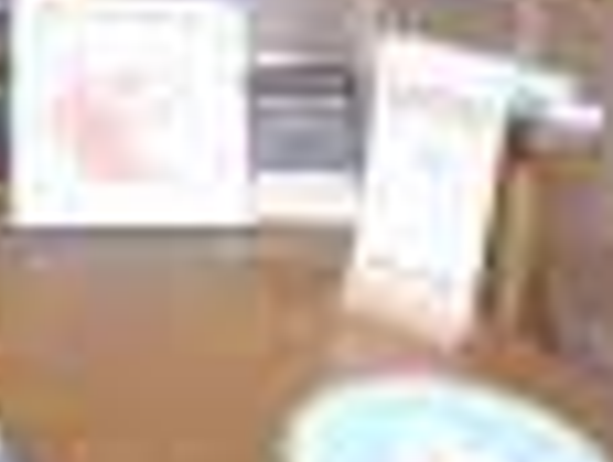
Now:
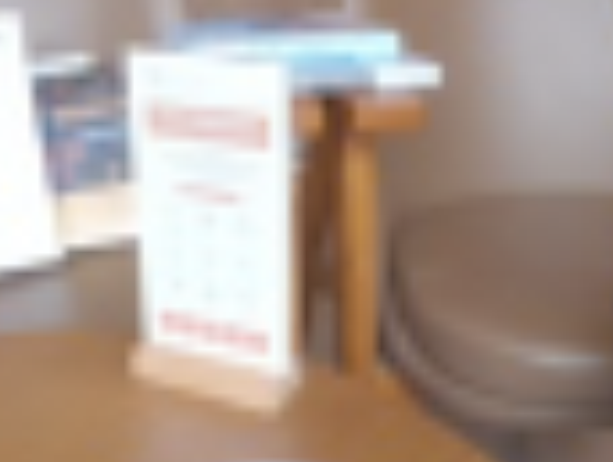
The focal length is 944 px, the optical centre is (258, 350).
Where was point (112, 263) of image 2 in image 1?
[290, 238]
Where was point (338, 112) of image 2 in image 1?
[517, 133]
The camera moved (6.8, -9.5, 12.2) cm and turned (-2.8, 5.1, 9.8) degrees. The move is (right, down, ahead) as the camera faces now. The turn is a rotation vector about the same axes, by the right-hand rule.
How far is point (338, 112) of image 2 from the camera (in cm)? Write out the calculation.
Match in image 1: (517, 133)
Lens distortion: too large to triangulate
Estimated depth ≈ 86.3 cm
